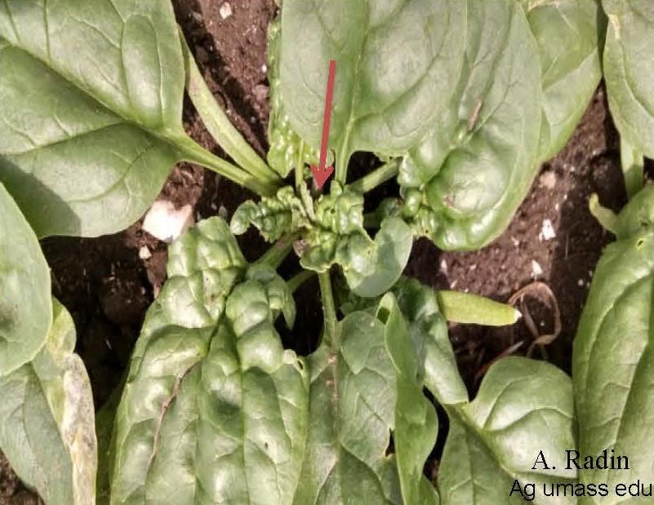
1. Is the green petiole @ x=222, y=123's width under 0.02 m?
yep
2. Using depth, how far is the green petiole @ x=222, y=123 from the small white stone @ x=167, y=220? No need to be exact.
approximately 0.04 m
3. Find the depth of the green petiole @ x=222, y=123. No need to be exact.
approximately 0.44 m
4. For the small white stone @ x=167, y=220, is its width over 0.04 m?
nope
